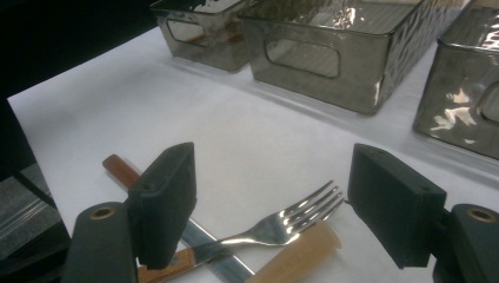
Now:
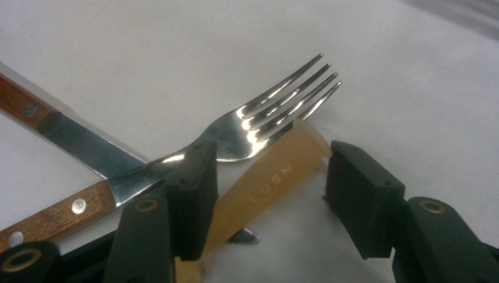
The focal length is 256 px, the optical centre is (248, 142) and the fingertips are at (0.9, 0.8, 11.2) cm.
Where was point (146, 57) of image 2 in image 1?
[226, 176]
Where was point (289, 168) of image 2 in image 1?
[310, 249]
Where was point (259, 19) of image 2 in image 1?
[297, 157]
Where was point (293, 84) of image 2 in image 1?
[313, 199]
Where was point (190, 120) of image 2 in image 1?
[248, 216]
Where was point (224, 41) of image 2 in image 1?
[274, 170]
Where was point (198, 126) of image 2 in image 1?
[253, 220]
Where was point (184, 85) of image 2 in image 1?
[247, 194]
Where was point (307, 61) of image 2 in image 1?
[323, 184]
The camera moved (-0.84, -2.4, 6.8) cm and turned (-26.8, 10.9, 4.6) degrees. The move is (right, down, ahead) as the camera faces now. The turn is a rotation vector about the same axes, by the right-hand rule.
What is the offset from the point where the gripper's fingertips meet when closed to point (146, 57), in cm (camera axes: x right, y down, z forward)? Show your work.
Same point in image 1: (226, 176)
Lens distortion: small
Corrected for the turn = (226, 176) rotated by (26.8, -10.9, -4.6) degrees = (170, 55)
Disparity in x = 170 - 146 = 24 px
Pixels from centre = 170 - 248 = -78 px
Depth = (focal length · move right - pixels from centre · move ahead) / disparity = (256 · (-0.84) - (-78) · 6.8) / 24 = (-215.04 - (-530.4)) / 24 = 315.36 / 24 = 13.1 cm
Right of the camera = (x - centre x) · depth / focal length = (146 - 248) · 13.1 / 256 = -5.2 cm
Down from the camera = (y - centre y) · depth / focal length = (57 - 142) · 13.1 / 256 = -4.3 cm
Offset = (right, down, depth) - fingertips = (-5.2, -4.3, 13.1) - (0.9, 0.8, 11.2) = (-6.1, -5.1, 1.9) cm
Between the fingers? no
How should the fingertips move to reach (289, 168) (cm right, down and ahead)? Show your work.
Same point in image 1: (310, 249)
Lens distortion: small
Corrected for the turn = (310, 249) rotated by (26.8, -10.9, -4.6) degrees = (260, 119)
Disparity in y = 119 - 168 = -49 px
Pixels from centre = 119 - 142 = -23 px
Depth = (focal length · move down - pixels from centre · move ahead) / disparity = (256 · (-2.4) - (-23) · 6.8) / (-49) = (-614.4 - (-156.4)) / (-49) = -458 / (-49) = 9.3 cm
Right of the camera = (x - centre x) · depth / focal length = (289 - 248) · 9.3 / 256 = 1.5 cm
Down from the camera = (y - centre y) · depth / focal length = (168 - 142) · 9.3 / 256 = 0.9 cm
Offset = (right, down, depth) - fingertips = (1.5, 0.9, 9.3) - (0.9, 0.8, 11.2) = (0.6, 0.1, -1.9) cm
Between the fingers? yes
